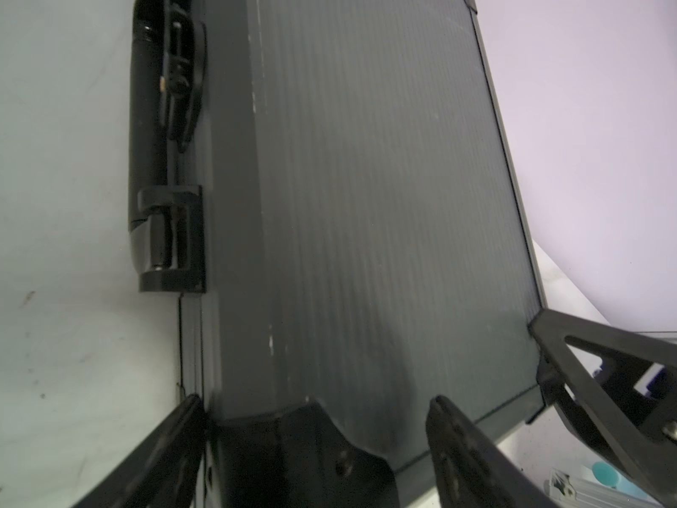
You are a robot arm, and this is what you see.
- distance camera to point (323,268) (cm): 9.3
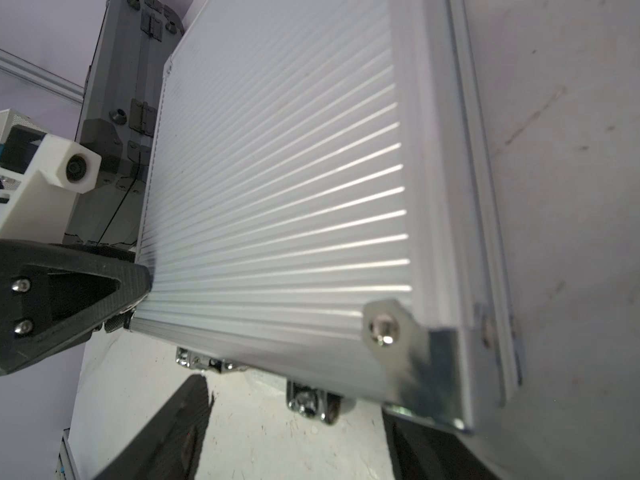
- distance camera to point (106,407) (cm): 36.5
